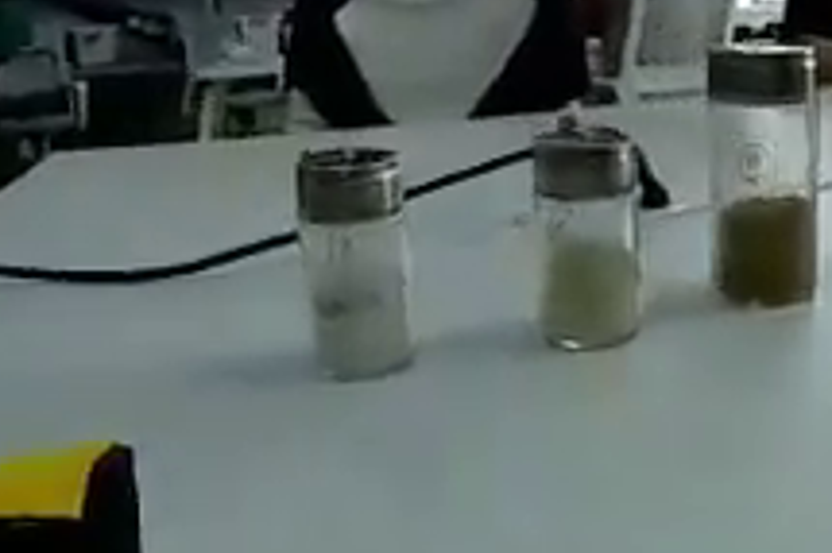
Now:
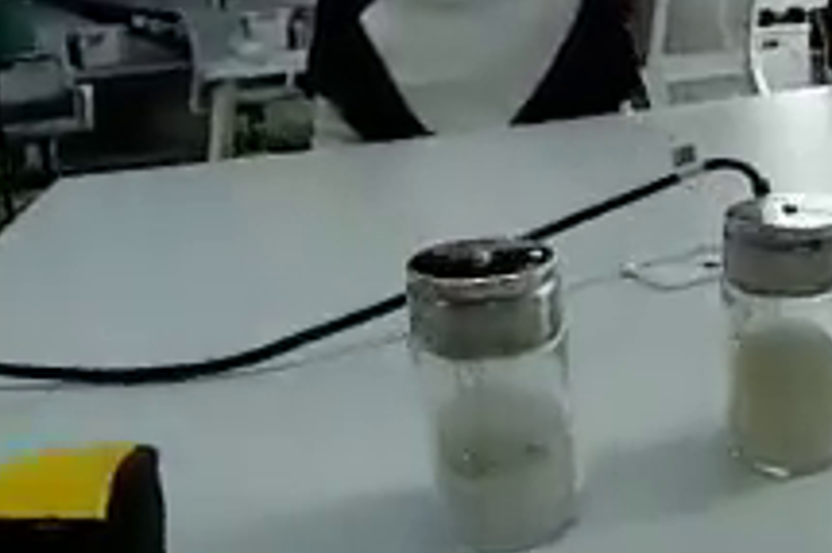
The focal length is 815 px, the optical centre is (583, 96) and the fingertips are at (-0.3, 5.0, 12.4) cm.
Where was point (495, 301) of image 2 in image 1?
[349, 178]
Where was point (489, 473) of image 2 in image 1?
[344, 313]
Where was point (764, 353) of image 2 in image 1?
[573, 255]
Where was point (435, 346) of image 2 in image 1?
[310, 215]
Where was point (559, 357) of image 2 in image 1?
[403, 228]
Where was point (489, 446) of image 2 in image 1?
[346, 294]
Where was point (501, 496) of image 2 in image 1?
[354, 334]
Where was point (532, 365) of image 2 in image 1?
[383, 233]
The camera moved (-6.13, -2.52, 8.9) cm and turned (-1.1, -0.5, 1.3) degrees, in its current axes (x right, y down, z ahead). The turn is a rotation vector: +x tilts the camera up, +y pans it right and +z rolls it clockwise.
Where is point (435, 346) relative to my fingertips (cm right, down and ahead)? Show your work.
Same point in image 1: (310, 215)
Lens distortion: small
With the camera's turn undone = (310, 215) rotated by (1.1, 0.5, -1.3) degrees = (321, 205)
Disparity in y = 205 - 346 = -141 px
Pixels from centre = 205 - 96 = 109 px
Depth = (focal length * move down - pixels from centre * move ahead) / disparity = (815 * (-2.52) - 109 * 8.9) / (-141) = (-2053.8 - 970.1) / (-141) = -3023.9 / (-141) = 21.4 cm
Right of the camera ≈ -4.1 cm
Down from the camera ≈ 6.9 cm
Offset = (right, down, depth) - fingertips = (-4.1, 6.9, 21.4) - (-0.3, 5.0, 12.4) = (-3.8, 1.9, 9.0) cm
Between the fingers? no
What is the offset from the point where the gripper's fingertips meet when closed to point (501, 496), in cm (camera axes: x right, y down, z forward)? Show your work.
Same point in image 1: (354, 334)
Lens distortion: too large to triangulate
Estimated depth ≈ 21.3 cm
Right of the camera ≈ -2.4 cm
Down from the camera ≈ 11.5 cm
Offset = (right, down, depth) - fingertips = (-2.4, 11.5, 21.3) - (-0.3, 5.0, 12.4) = (-2.1, 6.5, 8.9) cm
Between the fingers? no
